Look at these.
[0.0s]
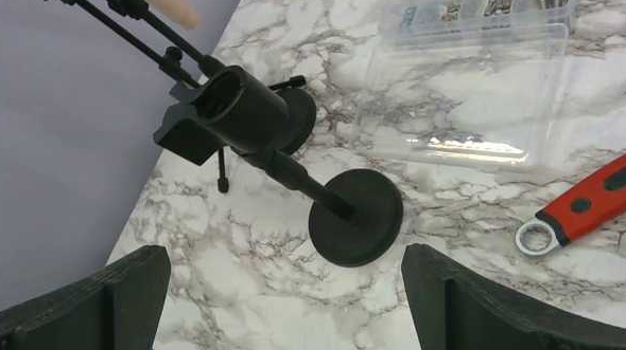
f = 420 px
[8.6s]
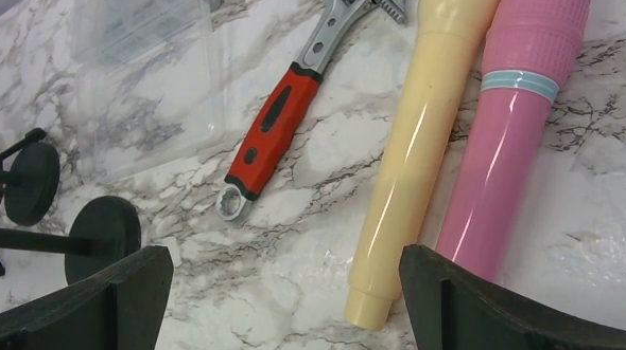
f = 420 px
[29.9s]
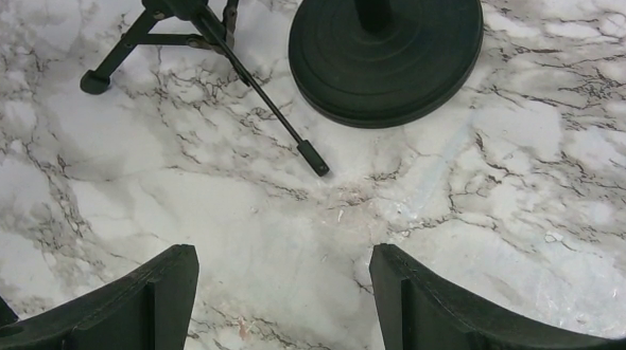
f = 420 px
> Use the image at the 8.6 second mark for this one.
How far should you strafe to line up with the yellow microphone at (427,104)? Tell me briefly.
That's 76 millimeters to the right.
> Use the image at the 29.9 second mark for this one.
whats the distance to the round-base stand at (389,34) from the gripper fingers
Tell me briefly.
142 millimeters.
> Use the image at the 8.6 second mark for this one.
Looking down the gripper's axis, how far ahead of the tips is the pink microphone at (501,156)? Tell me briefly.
Approx. 66 millimeters.
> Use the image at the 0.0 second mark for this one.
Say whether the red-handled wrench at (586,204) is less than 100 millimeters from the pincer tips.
No
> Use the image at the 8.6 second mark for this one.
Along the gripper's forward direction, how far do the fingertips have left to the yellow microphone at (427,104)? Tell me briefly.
Something like 108 millimeters.
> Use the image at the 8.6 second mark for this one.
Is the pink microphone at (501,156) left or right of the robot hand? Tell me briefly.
Easy: right.
